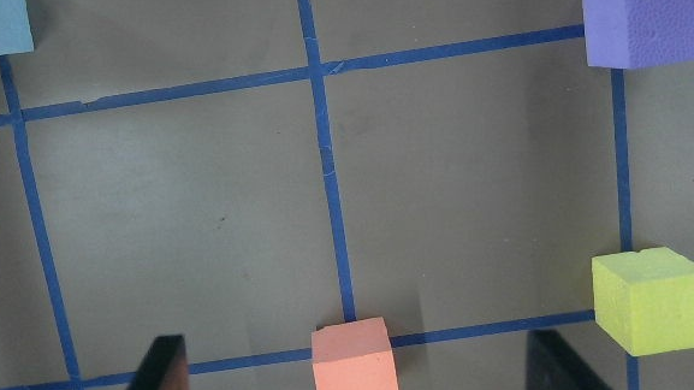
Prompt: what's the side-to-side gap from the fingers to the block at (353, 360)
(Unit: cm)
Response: That's 1.7 centimetres to the right.

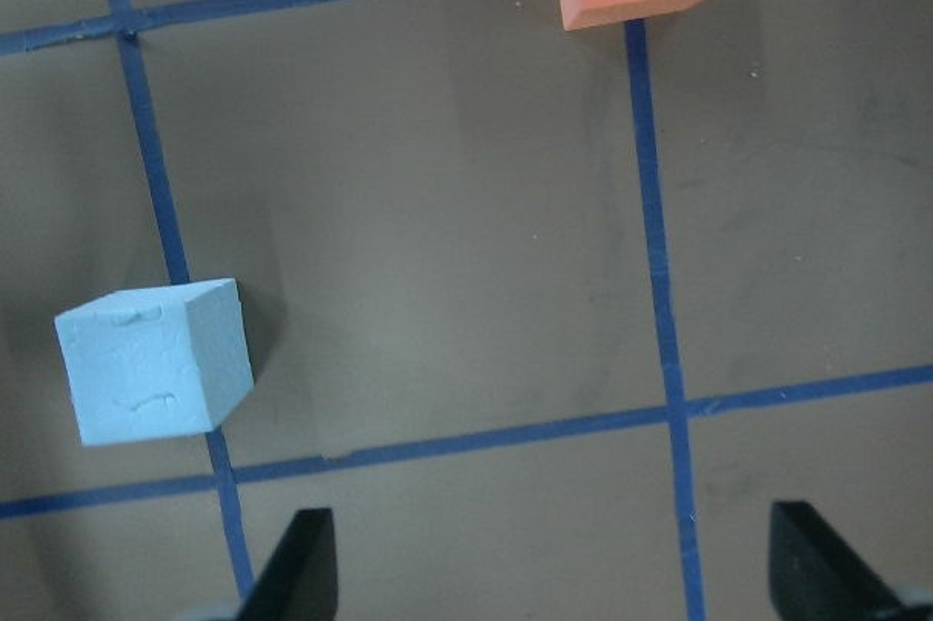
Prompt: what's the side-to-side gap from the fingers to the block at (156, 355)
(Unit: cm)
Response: That's 15.6 centimetres to the left.

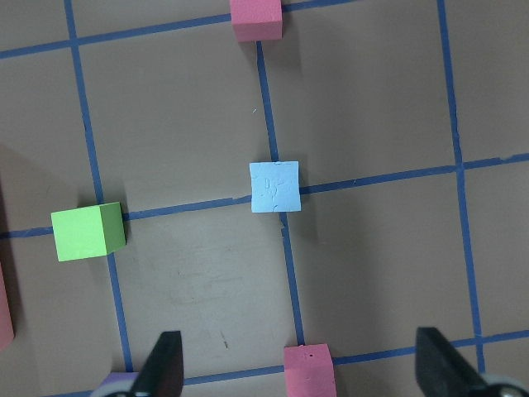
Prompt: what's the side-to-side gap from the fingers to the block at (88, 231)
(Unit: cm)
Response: That's 22.8 centimetres to the left.

